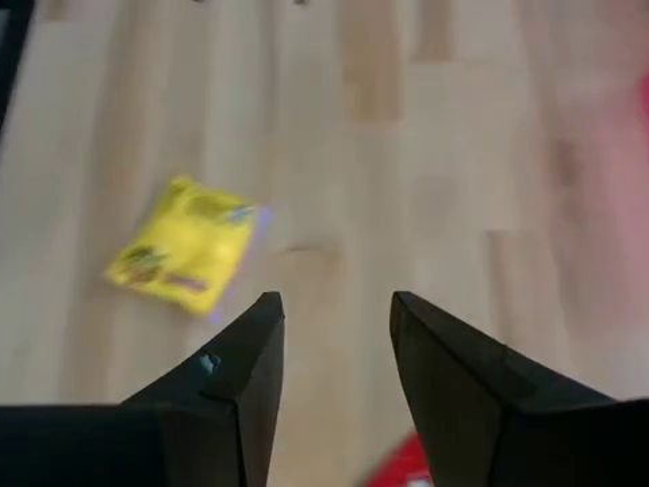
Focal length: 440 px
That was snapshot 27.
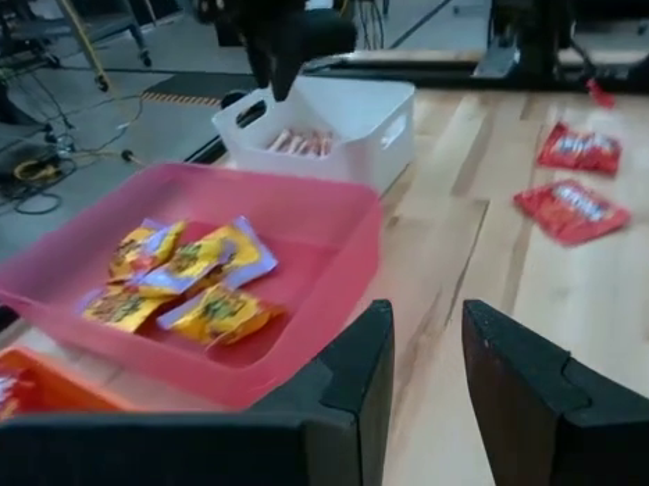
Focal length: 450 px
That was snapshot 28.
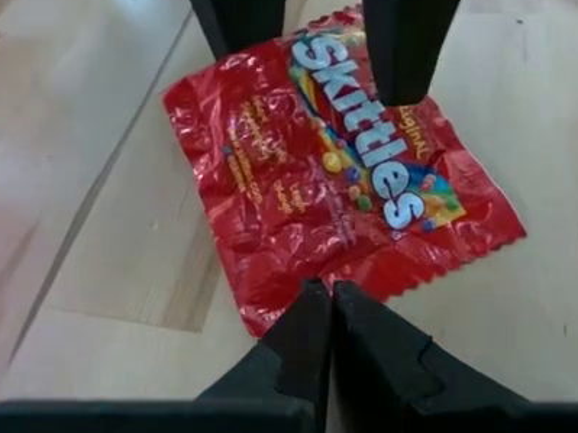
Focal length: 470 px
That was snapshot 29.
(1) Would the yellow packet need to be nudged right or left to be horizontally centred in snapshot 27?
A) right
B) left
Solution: A) right
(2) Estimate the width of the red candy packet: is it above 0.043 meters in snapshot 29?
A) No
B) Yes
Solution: B) Yes
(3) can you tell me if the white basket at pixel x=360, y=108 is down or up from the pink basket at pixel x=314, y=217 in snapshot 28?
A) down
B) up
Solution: B) up
